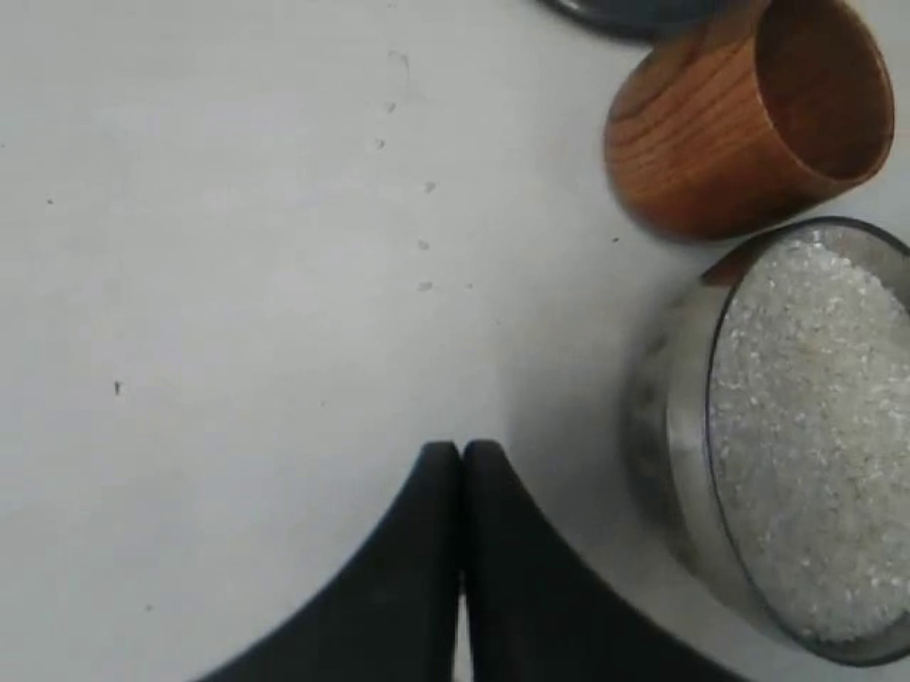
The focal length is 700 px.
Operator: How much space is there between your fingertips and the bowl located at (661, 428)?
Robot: ~11.0 cm.
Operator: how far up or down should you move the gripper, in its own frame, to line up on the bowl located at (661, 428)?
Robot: Down 3.6 cm.
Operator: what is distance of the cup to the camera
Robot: ~22.0 cm.
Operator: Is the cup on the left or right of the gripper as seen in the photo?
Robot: Right.
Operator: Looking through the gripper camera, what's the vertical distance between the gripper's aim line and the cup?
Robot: Up 4.4 cm.
